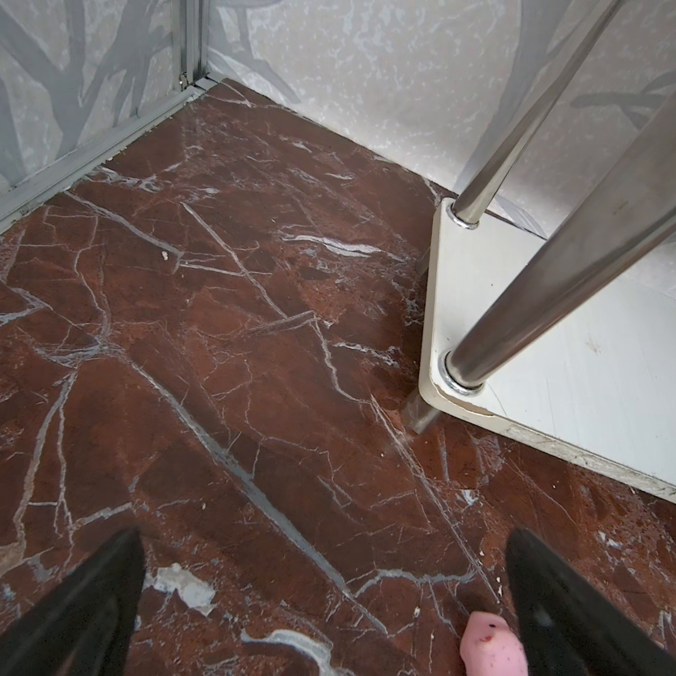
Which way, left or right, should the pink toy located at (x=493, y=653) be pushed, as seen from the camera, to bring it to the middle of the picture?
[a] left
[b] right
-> [a]
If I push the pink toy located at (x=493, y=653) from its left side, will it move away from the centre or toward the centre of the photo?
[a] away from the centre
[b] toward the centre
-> [a]
